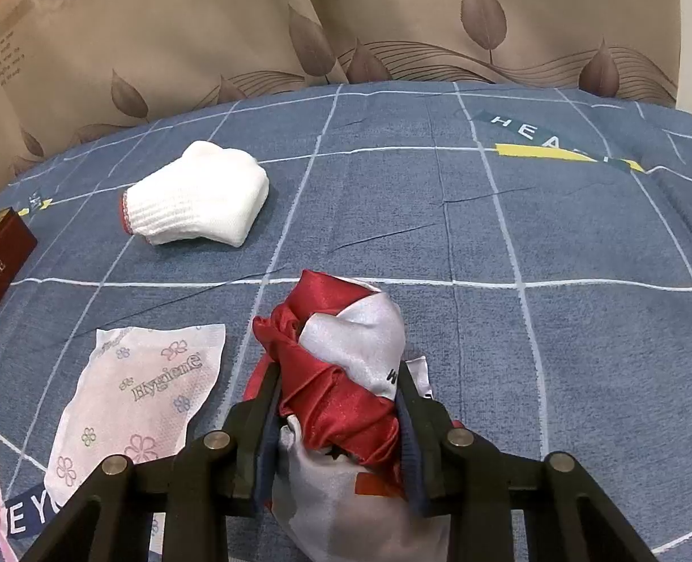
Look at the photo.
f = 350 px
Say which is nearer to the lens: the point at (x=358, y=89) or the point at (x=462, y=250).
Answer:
Going with the point at (x=462, y=250).
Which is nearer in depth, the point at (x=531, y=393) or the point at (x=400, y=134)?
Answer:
The point at (x=531, y=393) is closer to the camera.
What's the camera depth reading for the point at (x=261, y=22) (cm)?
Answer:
Somewhere near 29.6 cm.
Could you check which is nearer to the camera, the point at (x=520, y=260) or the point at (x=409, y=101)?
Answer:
Looks like the point at (x=520, y=260).
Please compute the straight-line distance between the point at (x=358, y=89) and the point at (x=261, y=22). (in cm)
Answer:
My estimate is 13.4 cm.
